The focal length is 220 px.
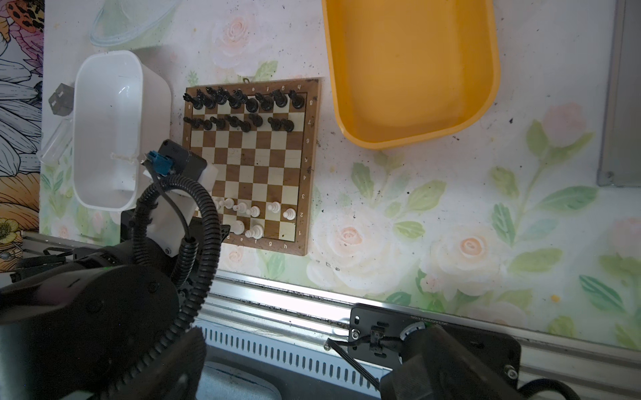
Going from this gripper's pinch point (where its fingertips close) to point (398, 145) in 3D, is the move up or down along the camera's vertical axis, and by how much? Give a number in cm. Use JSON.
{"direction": "up", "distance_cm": 11.8}

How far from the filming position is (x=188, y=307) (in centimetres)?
13.0

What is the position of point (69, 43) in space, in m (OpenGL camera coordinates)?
(-0.542, 0.352, -0.499)

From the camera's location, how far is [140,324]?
4.83 inches

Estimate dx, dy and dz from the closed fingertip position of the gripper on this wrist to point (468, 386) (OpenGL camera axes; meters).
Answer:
(0.047, 0.002, 0.028)

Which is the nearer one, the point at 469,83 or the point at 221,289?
the point at 469,83

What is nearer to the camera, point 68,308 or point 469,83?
point 68,308

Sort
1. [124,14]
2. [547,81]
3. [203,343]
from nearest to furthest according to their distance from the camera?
[203,343] → [547,81] → [124,14]

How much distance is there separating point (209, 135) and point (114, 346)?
32.9 centimetres

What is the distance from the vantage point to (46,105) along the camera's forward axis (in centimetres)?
52.7

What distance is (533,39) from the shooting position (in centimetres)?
26.0

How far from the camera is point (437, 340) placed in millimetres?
84

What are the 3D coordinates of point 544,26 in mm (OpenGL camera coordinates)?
(263, 199, -257)

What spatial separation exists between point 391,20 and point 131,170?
517 millimetres

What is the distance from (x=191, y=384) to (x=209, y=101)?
0.382 meters

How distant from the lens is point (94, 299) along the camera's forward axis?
10.6 cm

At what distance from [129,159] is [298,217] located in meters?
0.372

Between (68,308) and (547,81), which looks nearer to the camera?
(68,308)

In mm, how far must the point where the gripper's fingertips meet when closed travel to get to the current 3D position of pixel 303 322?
278

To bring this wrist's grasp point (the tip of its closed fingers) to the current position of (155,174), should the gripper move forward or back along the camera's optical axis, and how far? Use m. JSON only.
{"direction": "forward", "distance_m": 0.082}

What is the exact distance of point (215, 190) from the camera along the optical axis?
373 mm

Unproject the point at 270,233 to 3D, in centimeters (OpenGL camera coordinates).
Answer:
(-6.7, -3.2, -34.4)

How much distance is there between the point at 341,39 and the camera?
0.304 m

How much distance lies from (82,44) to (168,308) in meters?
0.670

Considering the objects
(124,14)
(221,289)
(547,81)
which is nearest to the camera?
(547,81)

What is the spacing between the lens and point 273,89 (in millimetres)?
339

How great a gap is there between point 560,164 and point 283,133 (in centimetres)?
34.1
